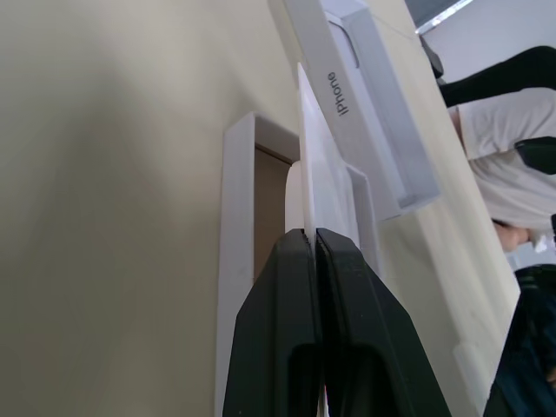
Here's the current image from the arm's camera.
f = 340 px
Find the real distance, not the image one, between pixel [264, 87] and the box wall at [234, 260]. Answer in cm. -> 10.7
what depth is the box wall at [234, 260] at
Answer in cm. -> 12.5
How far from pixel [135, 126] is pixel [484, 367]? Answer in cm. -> 35.7
